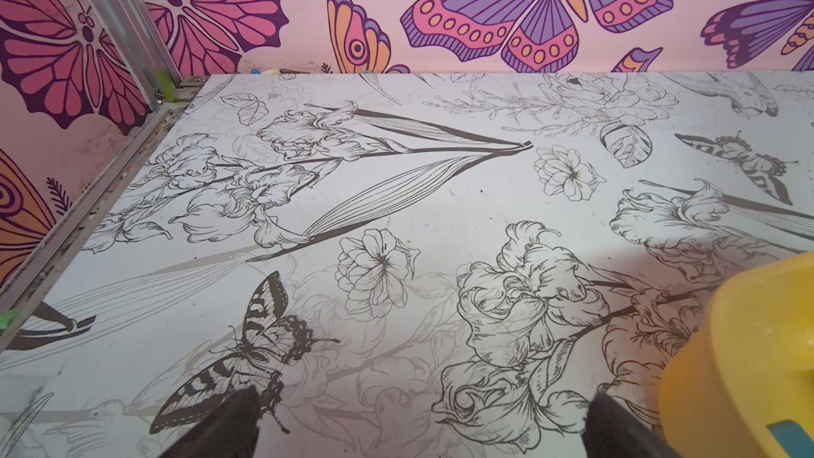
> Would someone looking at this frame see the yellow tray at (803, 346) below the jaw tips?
No.
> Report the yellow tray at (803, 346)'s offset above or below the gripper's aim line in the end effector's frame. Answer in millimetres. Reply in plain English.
For the arm to point straight at the yellow tray at (803, 346), its up/down shift in the end effector's frame is 51 mm down.
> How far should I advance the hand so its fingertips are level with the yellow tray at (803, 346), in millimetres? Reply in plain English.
The fingertips would draw even with the yellow tray after a forward move of 72 mm.
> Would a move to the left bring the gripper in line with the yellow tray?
No
